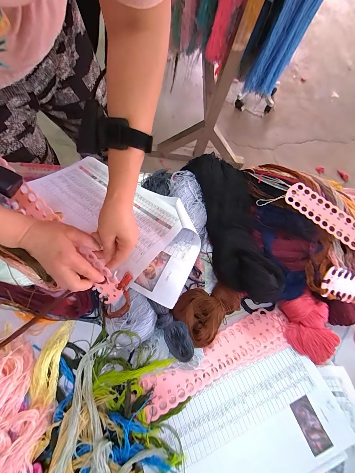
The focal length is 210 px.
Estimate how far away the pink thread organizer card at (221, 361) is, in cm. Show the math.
Endpoints: (152, 394), (287, 320)
Physical size ≈ 27.0 cm
Apparent size = √((287 − 152)² + (394 − 320)²) = 154 px
Distance from the camera = focal length × physical size / apparent size = 210 × 27.0 / 154 = 36.8 cm
